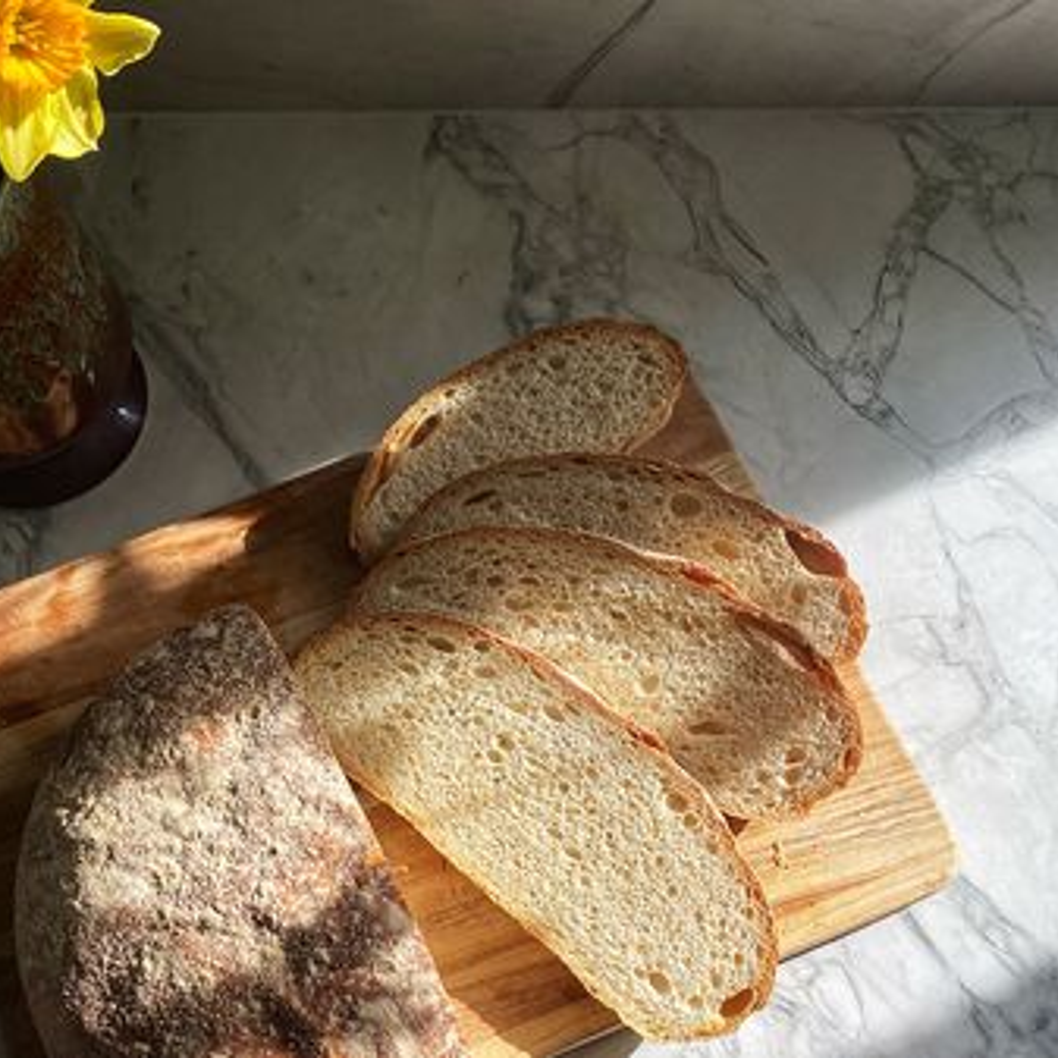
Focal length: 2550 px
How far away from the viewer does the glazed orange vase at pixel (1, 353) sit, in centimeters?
97.9 cm
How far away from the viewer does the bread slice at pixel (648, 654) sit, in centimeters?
100.5 cm
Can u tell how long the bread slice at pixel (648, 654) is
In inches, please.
7.8 in
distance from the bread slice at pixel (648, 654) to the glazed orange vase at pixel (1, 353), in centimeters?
27.9 cm
